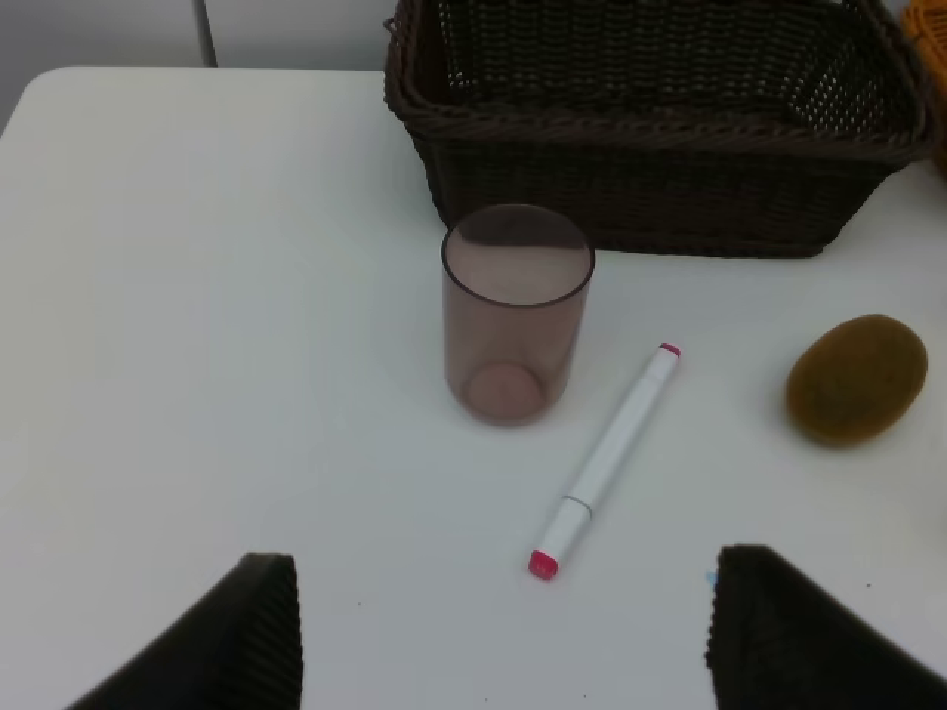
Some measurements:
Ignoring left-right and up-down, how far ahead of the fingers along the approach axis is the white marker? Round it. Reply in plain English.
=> 29 centimeters forward.
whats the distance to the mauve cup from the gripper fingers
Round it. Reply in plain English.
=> About 28 centimeters.
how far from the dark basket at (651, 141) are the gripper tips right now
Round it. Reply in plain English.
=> 39 centimeters.
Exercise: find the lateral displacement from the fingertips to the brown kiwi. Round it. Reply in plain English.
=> 19 centimeters to the right, more or less.
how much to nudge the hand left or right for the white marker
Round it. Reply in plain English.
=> Roughly 6 centimeters to the right for the white marker.
